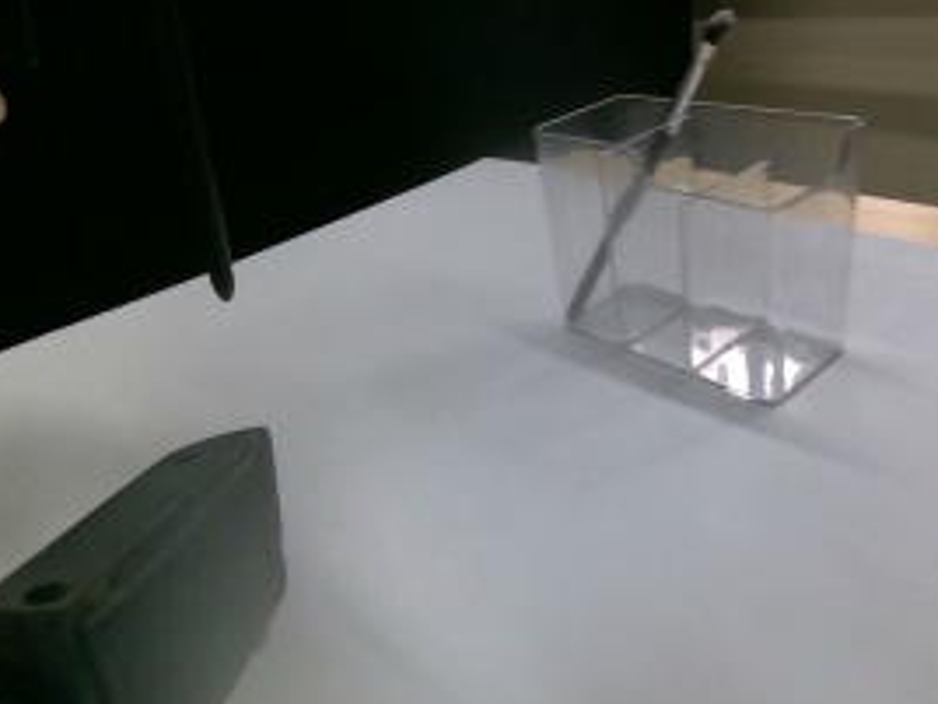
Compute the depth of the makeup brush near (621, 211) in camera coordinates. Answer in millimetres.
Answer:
Approx. 314 mm.
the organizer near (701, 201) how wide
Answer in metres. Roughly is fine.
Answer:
Approx. 0.13 m.
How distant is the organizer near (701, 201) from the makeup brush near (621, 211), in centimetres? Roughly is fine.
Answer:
Approx. 4 cm.
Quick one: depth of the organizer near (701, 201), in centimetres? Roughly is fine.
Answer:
Approx. 28 cm.
